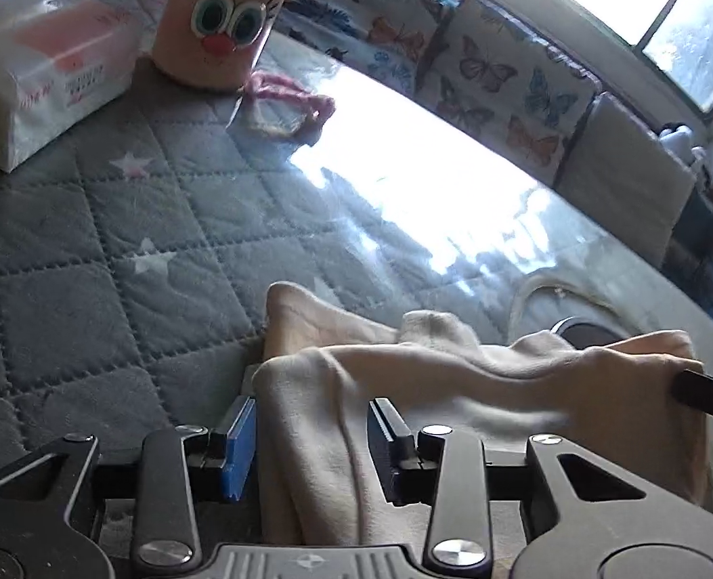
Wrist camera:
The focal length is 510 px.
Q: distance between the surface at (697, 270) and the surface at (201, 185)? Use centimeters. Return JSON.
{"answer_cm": 238.1}
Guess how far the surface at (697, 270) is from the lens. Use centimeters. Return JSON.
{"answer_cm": 195.4}
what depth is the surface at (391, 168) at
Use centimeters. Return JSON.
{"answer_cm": 39.9}
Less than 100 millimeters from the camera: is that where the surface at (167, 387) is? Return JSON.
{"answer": false}
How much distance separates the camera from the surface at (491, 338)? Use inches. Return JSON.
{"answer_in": 12.1}
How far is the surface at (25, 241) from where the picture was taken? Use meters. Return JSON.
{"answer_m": 0.183}
